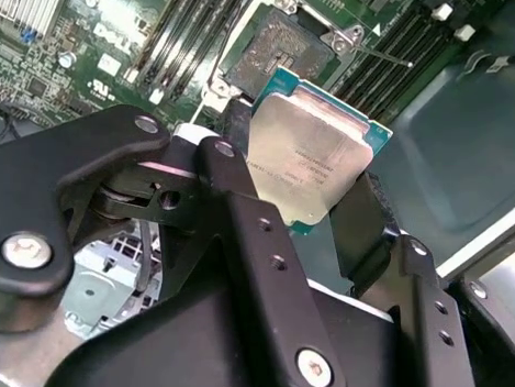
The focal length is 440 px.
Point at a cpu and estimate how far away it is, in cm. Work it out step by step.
Position in the image: (310, 157)
Edges: (249, 121), (351, 185)
Size in pixels = sqrt((351 - 249)^2 + (185 - 121)^2) = 120 px
True size ≈ 4.2 cm
Depth = focal length * true size / size in pixels = 440 * 4.2 / 120 = 15.4 cm
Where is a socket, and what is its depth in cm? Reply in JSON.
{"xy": [278, 47], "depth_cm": 28.6}
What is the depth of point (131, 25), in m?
0.283
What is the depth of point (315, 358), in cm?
6.4
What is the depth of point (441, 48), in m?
0.282
